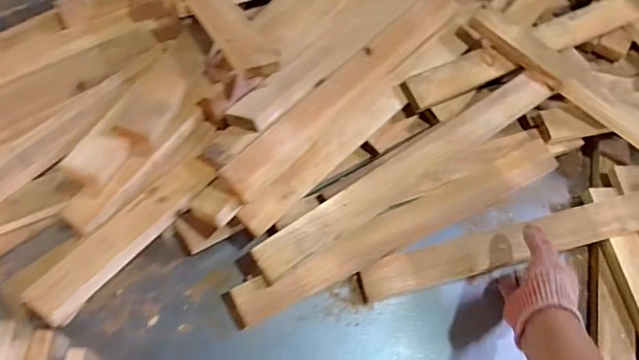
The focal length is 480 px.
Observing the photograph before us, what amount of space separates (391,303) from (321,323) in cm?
9.5

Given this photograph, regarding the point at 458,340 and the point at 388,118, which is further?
the point at 388,118

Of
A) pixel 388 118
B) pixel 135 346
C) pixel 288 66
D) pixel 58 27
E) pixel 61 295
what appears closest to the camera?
pixel 61 295

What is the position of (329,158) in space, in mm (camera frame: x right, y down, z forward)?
(14, -29, 638)

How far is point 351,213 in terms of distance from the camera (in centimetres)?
60.5

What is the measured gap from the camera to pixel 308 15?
674mm

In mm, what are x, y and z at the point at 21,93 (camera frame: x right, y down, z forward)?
(-434, -126, 701)

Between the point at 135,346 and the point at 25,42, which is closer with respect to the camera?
the point at 135,346

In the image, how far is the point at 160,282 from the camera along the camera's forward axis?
610 millimetres

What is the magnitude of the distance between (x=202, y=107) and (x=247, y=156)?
11.7cm

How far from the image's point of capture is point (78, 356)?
0.511 metres

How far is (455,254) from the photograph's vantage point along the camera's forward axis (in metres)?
0.653

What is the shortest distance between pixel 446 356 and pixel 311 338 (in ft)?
0.567

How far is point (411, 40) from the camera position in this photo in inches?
28.94

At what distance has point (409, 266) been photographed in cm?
64.4

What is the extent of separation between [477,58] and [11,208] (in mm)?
681

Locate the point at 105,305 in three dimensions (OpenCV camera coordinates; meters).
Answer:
(-0.263, 0.154, 0.589)

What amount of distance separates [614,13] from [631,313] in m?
0.525

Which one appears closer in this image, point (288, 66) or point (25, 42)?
point (288, 66)

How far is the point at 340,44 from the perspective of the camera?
66.6 centimetres

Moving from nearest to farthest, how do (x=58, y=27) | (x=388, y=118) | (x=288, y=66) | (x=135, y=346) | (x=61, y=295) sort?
(x=61, y=295) < (x=135, y=346) < (x=288, y=66) < (x=388, y=118) < (x=58, y=27)

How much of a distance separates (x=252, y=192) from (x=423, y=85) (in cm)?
31.7

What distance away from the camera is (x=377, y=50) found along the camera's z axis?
697 mm
